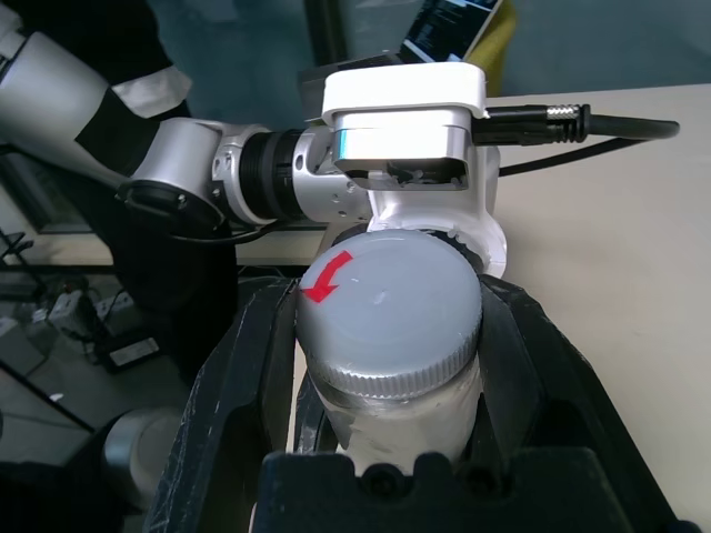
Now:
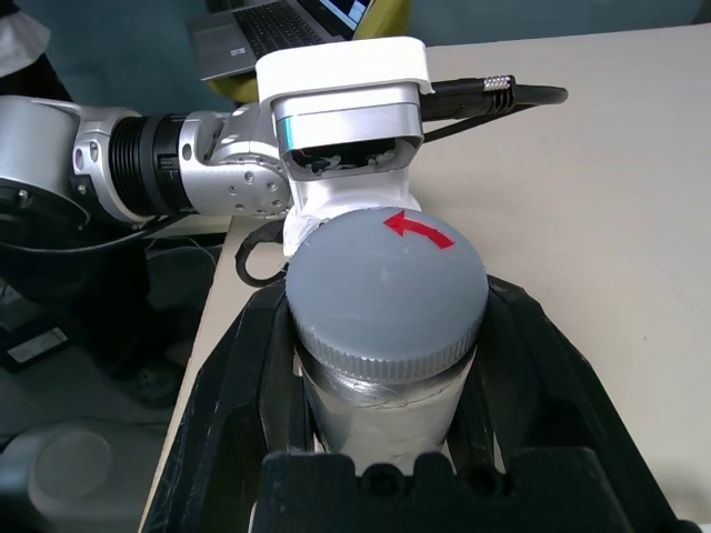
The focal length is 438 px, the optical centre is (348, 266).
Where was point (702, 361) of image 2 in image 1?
out of view
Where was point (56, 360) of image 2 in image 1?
[147, 367]
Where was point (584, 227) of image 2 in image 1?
[687, 277]
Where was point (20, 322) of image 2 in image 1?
[124, 328]
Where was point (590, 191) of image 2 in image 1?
[695, 243]
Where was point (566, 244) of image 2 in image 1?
[665, 293]
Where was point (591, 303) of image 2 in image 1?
[693, 354]
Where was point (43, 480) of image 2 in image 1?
[141, 457]
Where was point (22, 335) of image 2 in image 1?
[124, 340]
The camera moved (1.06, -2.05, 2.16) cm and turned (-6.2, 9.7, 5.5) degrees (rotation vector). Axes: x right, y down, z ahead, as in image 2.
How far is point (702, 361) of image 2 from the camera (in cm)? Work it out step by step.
Same point in image 1: out of view, so can't triangulate
Depth ~ 26.6 cm
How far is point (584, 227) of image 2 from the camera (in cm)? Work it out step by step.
Same point in image 1: (687, 277)
Lens distortion: small
Corrected for the turn = (687, 277) rotated by (6.2, -9.7, -5.5) degrees = (580, 205)
Parallax in y = 205 - 227 = -22 px
Pixels from centre = 205 - 266 = -61 px
Depth = (focal length * move down - pixels from centre * move ahead) / parallax = (438 * (-2.05) - (-61) * 2.16) / (-22) = (-897.9 - (-131.76)) / (-22) = -766.14 / (-22) = 34.8 cm
